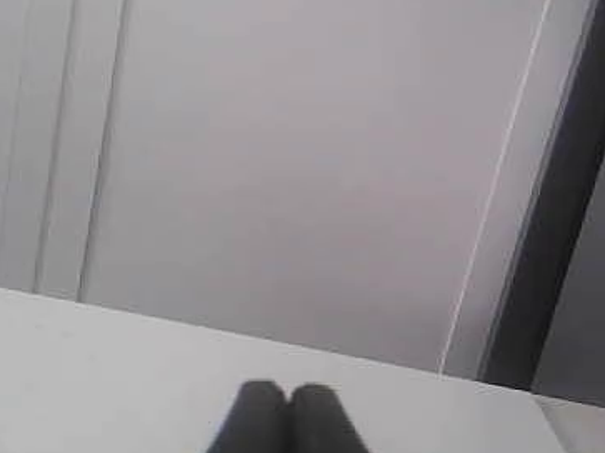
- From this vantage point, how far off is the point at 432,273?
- It's about 1.052 meters away.
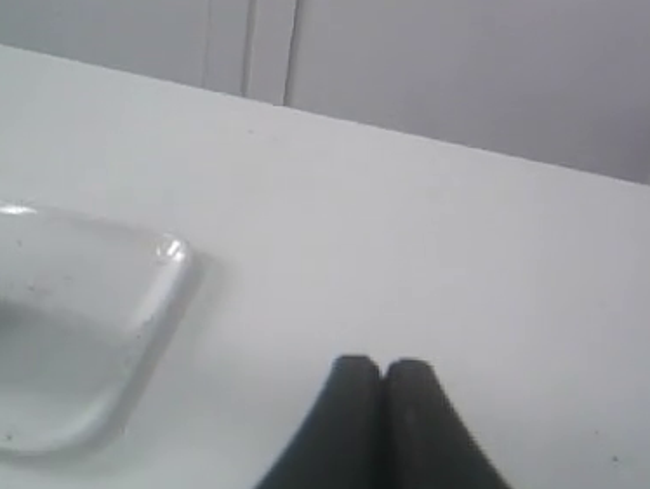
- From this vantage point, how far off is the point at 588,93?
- It's about 1.021 meters away.
